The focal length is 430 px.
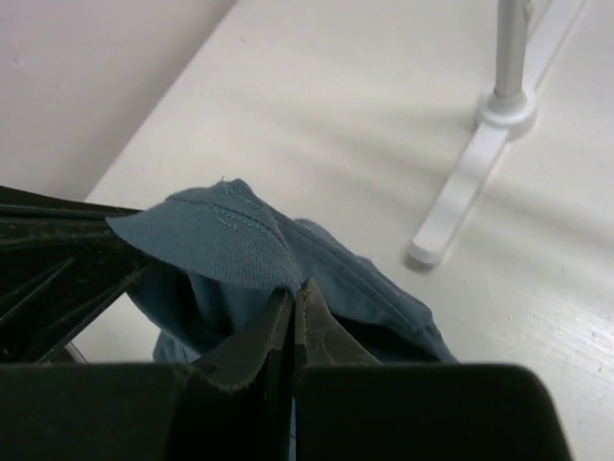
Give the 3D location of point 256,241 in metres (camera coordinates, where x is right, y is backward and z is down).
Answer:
(-0.018, -0.148, 0.004)

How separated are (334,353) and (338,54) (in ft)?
1.87

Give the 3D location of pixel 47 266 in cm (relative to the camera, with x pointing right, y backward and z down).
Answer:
(-9.3, -15.2, 1.3)

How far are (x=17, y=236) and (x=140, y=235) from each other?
39mm

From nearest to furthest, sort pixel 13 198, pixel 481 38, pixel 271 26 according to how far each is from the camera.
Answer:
pixel 13 198 < pixel 481 38 < pixel 271 26

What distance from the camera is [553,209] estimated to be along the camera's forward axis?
15.49 inches

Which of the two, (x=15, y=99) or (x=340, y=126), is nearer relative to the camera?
(x=340, y=126)

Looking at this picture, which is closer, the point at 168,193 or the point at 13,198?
the point at 13,198

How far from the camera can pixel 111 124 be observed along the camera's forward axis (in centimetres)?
71.2

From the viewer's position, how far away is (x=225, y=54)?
687 mm

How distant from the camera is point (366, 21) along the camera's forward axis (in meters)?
0.59

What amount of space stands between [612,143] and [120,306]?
590 mm

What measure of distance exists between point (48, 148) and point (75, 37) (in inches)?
6.78

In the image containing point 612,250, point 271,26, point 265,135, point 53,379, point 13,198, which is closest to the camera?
point 53,379

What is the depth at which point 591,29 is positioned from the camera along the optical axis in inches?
17.70

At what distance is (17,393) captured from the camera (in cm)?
3.3

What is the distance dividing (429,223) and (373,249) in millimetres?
66

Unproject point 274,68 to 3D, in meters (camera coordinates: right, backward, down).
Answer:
(-0.047, -0.625, -0.238)

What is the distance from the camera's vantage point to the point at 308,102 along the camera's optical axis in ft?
1.87

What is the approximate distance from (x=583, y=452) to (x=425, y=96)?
38.3 cm

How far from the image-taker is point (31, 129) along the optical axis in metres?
0.63

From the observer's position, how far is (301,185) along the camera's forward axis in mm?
520

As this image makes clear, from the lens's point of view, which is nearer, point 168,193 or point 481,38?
point 481,38
